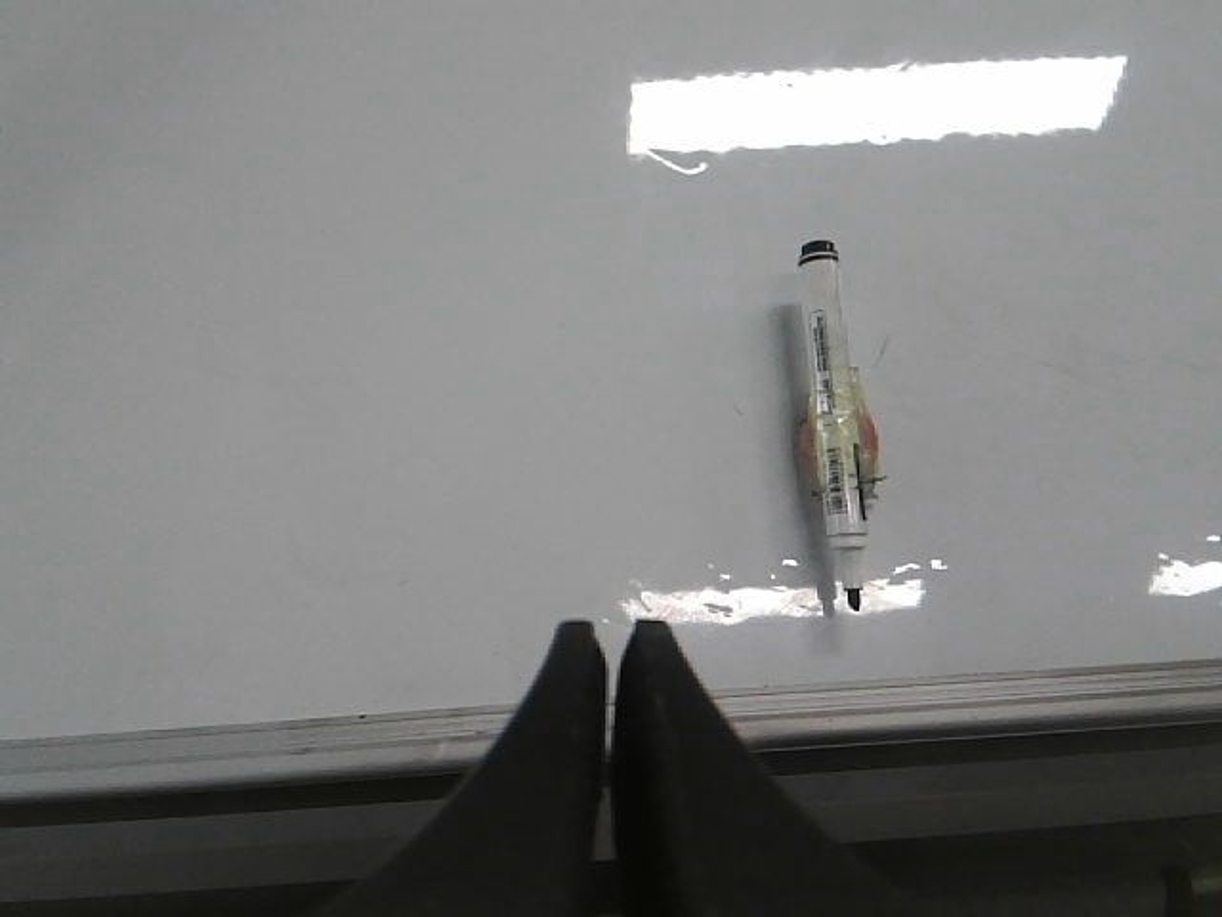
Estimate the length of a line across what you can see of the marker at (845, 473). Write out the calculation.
True size ~ 13.5 cm
Edges: (825, 242), (858, 607)
Size in pixels = sqrt((858 - 825)**2 + (607 - 242)**2) = 366 px
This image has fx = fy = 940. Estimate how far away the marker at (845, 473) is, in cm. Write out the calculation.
Depth = focal length * true size / size in pixels = 940 * 13.5 / 366 = 34.7 cm
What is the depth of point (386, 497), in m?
0.347
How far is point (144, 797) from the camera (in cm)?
31.5
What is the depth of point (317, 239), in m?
0.377
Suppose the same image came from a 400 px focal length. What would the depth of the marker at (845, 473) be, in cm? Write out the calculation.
Depth = focal length * true size / size in pixels = 400 * 13.5 / 366 = 14.8 cm
